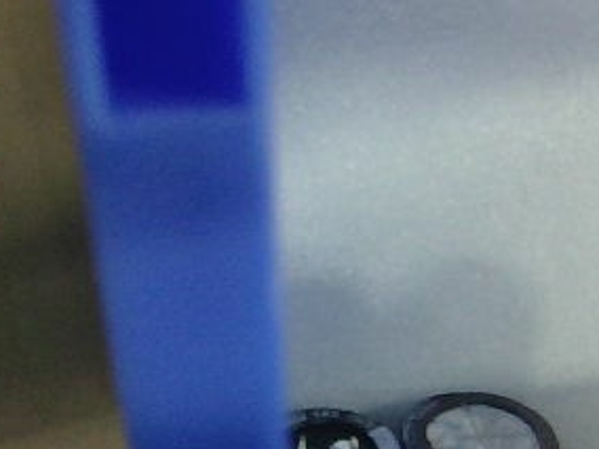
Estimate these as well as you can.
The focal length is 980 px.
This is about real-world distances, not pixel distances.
<question>How far is the spot at column 302, row 154 from the spot at column 424, row 55? No need to be exact. Spell it out.</question>
<answer>Thirty-eight millimetres.</answer>
<question>Between the spot at column 294, row 36 and the spot at column 578, row 277, which is at greater depth?</question>
<answer>The spot at column 578, row 277.</answer>
<question>How far is the spot at column 424, row 55 from me, looking through this camera? No need to be exact. Spell it out.</question>
<answer>Two hundred forty-four millimetres.</answer>
<question>Estimate the camera's range to the spot at column 24, row 203. No need to be exact. Spell it out.</question>
<answer>Two hundred fifty-one millimetres.</answer>
<question>what's the real distance the spot at column 570, row 296 to the spot at column 24, row 203
No need to be exact. Spell it out.</question>
<answer>One hundred fifty-one millimetres.</answer>
<question>Report the depth value at the spot at column 302, row 154. No need to be exact. Spell it out.</question>
<answer>Two hundred fifty millimetres.</answer>
<question>The spot at column 382, row 89 is how far from the camera? No need to be exact. Spell it out.</question>
<answer>Two hundred forty-six millimetres.</answer>
